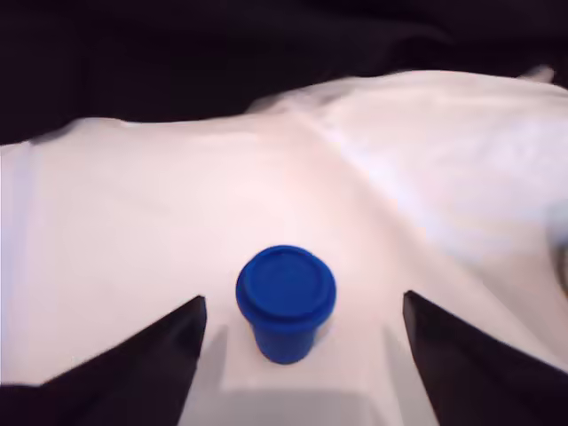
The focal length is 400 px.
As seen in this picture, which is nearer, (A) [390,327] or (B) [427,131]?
(A) [390,327]

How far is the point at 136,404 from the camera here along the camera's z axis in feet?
0.289

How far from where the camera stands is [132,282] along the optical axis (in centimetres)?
20.9

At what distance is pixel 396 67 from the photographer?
317mm

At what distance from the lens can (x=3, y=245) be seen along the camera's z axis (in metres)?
0.223

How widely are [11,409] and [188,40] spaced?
254 mm

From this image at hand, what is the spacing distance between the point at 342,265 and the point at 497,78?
0.746 ft

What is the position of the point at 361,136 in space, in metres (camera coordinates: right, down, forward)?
(0.055, -0.055, 0.295)

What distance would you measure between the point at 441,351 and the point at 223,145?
22.7cm

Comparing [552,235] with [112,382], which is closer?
[112,382]

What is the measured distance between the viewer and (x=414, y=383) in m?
0.173

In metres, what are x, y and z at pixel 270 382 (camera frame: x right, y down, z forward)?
(-0.007, 0.073, 0.173)

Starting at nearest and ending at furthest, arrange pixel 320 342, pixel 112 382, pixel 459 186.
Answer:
pixel 112 382 < pixel 320 342 < pixel 459 186

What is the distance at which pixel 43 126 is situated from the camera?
28.7 centimetres

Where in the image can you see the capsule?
(284,303)

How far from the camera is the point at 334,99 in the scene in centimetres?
32.1

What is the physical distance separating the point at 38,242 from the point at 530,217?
0.283 meters

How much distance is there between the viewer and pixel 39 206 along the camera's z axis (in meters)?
0.246
